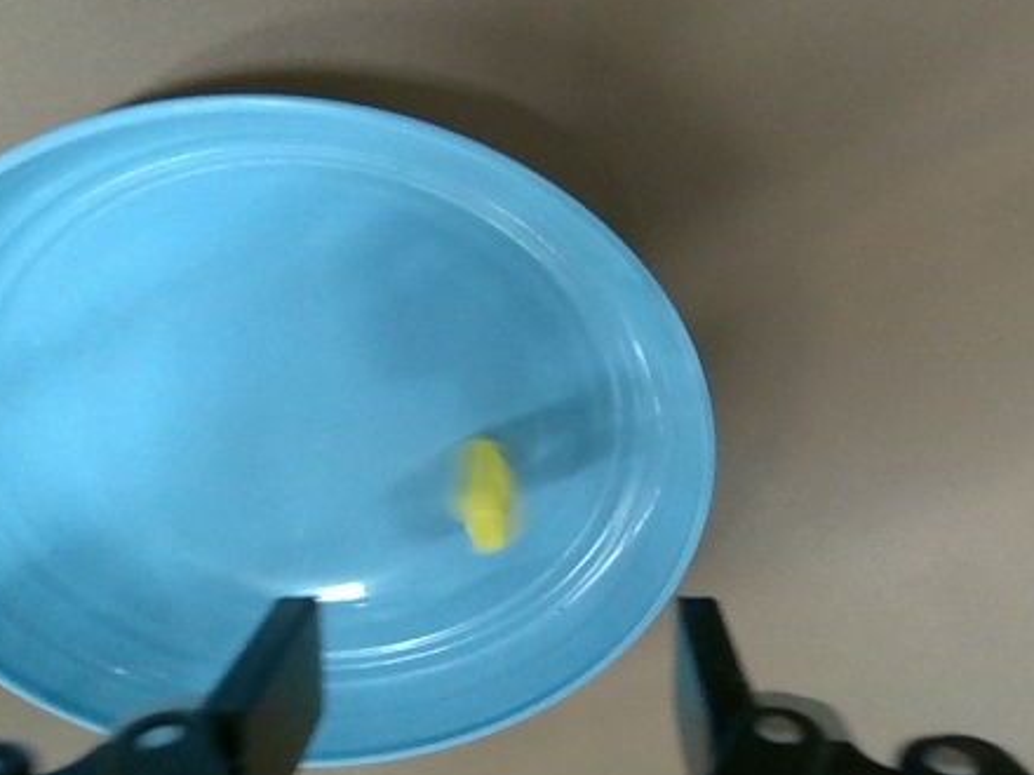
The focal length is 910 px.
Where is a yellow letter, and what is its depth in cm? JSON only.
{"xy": [487, 496], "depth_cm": 23.6}
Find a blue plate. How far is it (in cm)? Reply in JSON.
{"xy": [78, 355], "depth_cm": 21.3}
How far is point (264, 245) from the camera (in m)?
0.21
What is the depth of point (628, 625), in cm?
24.7
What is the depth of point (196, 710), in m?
0.12
